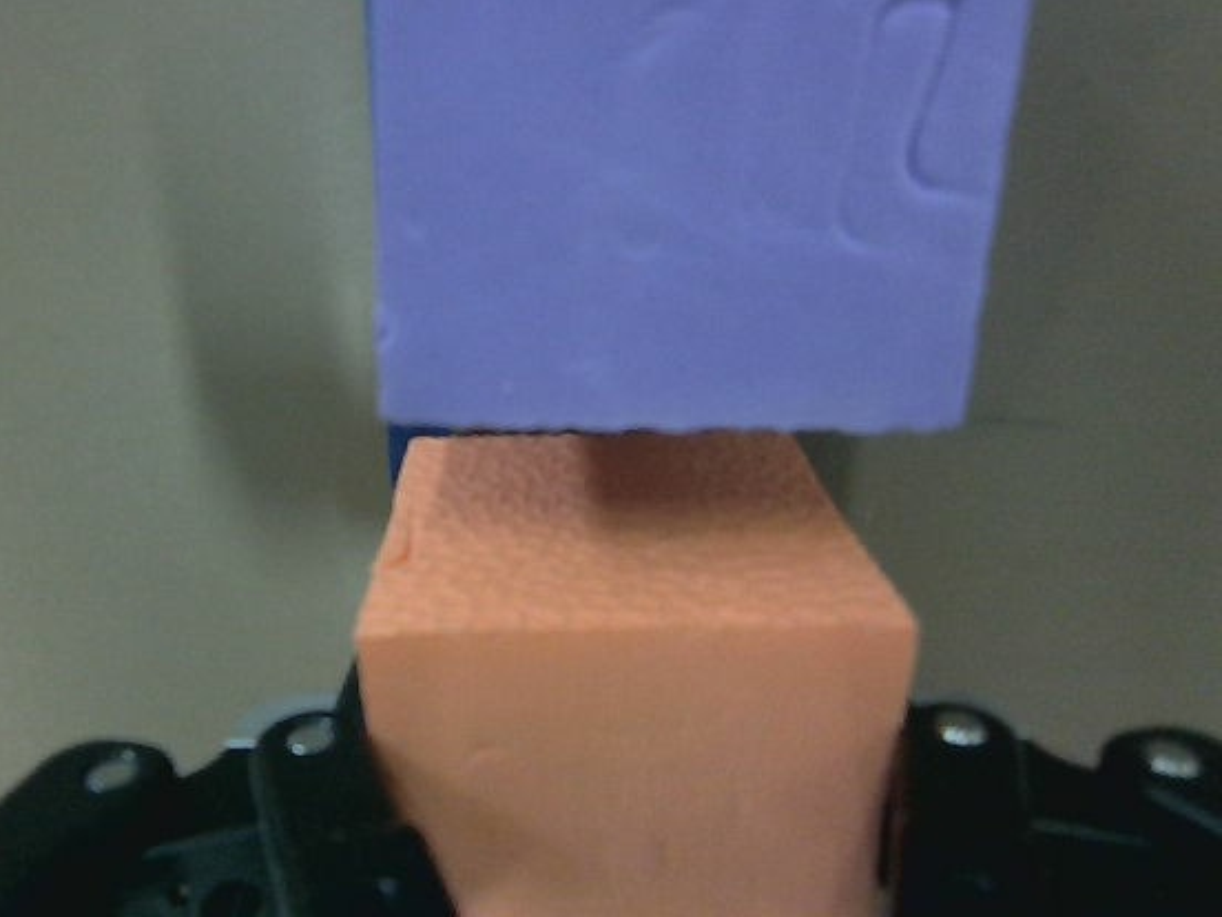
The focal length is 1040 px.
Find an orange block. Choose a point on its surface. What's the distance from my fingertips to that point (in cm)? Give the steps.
Where the fingertips would meet: pixel (606, 633), depth ≈ 15.9 cm
Orange block: pixel (634, 645), depth ≈ 10.6 cm
Forward = object depth - fingertip depth = 10.6 - 15.9 = -5.3 cm
Right of the fingertips ≈ -0.1 cm
Down from the fingertips ≈ -1.2 cm
Distance = sqrt(forward^2 + right^2 + down^2) = sqrt((-5.3)^2 + (-0.1)^2 + (-1.2)^2) = 5.4 cm
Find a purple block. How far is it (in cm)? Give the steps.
Position in the image: (698, 91)
Edge pixels: (377, 142), (1006, 142)
Span in pixels = 1006 - 377 = 629 px
Physical span ≈ 5.7 cm
Depth = focal length * physical span / span in pixels = 1040 * 5.7 / 629 = 9.4 cm
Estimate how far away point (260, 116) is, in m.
0.152
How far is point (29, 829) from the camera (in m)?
0.094
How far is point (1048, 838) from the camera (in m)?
0.096
